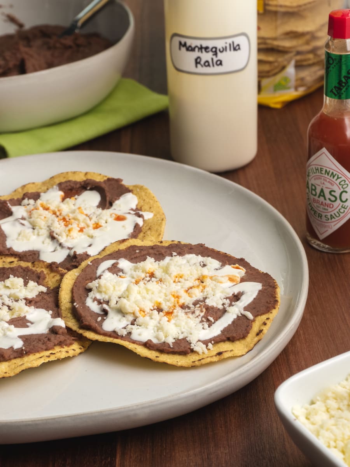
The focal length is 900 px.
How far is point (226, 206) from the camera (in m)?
0.581
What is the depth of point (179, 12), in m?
0.581
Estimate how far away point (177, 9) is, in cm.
58.0
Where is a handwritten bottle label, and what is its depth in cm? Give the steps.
Position in the image: (210, 54)
Endpoints: (170, 54), (249, 53)
Apparent size = sqrt((249 - 170)^2 + (54 - 53)^2) = 79 px
True size ≈ 5.2 cm
Distance from the camera = focal length * true size / apparent size = 900 * 5.2 / 79 = 59.2 cm
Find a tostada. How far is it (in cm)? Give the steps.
Position in the image: (171, 301)
Endpoints: (59, 294), (277, 308)
Apparent size = sqrt((277 - 59)^2 + (308 - 294)^2) = 218 px
True size ≈ 11.7 cm
Distance from the camera = focal length * true size / apparent size = 900 * 11.7 / 218 = 48.3 cm
